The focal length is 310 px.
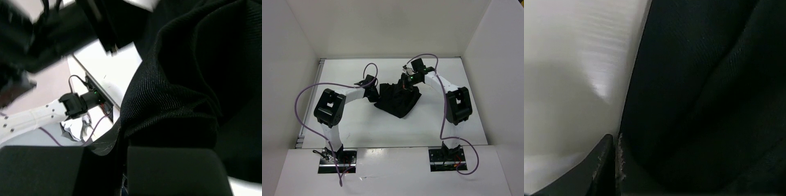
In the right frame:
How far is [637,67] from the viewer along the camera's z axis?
135 mm

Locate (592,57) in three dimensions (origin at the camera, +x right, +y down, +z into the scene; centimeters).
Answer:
(-2.5, -1.6, 12.4)

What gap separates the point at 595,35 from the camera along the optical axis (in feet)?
0.39

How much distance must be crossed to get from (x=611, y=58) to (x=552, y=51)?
0.080 feet

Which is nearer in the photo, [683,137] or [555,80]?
[555,80]

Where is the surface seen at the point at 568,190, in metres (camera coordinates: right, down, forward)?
(-0.023, 0.024, 0.079)

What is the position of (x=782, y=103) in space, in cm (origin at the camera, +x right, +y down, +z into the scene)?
(5.7, 0.2, 14.5)

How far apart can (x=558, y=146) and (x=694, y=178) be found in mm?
68

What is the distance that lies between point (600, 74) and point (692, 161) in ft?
0.21

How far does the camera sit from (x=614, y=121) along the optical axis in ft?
0.47

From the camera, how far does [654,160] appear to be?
15.8 cm

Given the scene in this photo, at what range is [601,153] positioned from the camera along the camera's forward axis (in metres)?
0.11

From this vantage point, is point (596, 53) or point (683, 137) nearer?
point (596, 53)

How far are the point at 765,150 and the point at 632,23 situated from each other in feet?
0.27

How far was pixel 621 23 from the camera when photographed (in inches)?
4.81

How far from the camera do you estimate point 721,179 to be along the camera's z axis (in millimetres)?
149

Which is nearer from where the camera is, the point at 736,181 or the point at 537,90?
the point at 537,90

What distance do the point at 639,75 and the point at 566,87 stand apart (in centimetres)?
3.2

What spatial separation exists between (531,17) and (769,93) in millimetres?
110

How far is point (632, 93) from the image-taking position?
14.0 cm

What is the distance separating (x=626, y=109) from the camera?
143 millimetres
